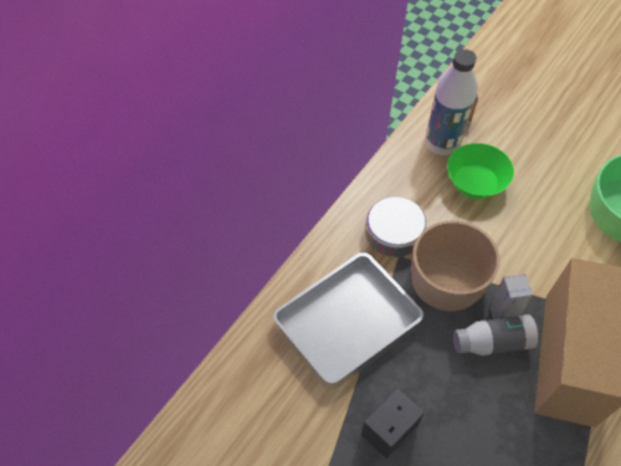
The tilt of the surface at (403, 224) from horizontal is 0 degrees.
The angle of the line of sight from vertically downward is 33 degrees.
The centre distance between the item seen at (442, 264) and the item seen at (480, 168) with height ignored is 177 millimetres.
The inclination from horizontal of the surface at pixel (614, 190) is 0 degrees.
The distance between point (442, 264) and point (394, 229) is 85 millimetres.
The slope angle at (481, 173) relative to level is 1 degree.
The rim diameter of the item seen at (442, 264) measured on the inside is 104 millimetres.
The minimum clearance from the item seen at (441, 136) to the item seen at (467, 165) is 13 millimetres.
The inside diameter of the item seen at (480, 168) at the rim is 94 millimetres.
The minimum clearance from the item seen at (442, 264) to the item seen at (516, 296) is 9 millimetres.
